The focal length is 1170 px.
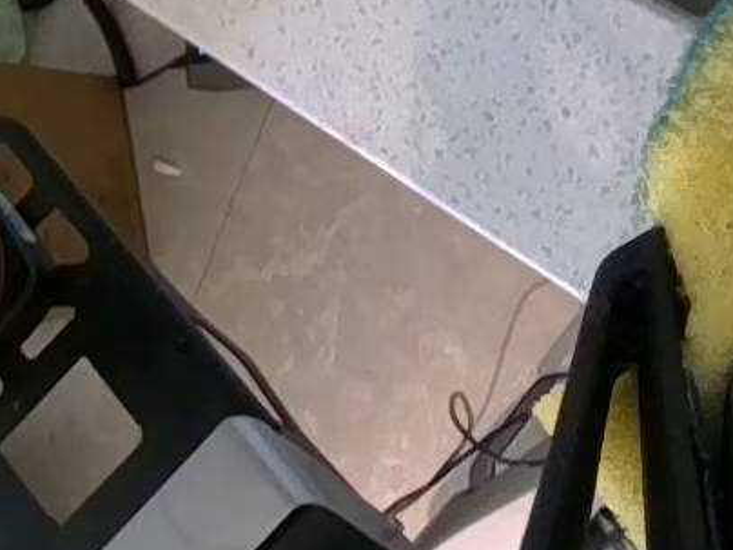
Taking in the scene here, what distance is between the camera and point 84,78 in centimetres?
187.1

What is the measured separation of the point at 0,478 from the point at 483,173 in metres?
0.291

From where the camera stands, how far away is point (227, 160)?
1.797 m

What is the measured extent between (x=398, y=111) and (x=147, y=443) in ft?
0.648

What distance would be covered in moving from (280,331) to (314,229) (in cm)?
15.4

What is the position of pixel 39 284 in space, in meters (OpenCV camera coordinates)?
(-0.150, 0.005, 0.585)

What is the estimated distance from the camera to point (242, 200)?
5.835 feet

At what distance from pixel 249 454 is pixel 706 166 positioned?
430 millimetres

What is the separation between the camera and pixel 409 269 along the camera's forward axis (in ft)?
5.268

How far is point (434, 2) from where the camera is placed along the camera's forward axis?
44.2cm

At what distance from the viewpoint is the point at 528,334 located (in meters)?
1.498

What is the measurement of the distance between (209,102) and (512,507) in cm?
89.2

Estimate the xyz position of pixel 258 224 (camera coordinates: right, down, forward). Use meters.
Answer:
(-0.149, -0.071, 1.758)

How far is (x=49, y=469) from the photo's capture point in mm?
571

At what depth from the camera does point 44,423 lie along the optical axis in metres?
0.578

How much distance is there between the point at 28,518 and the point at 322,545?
0.150 m

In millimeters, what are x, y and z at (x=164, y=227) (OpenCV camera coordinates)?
(-296, -69, 1857)

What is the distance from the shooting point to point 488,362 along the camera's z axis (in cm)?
152.7
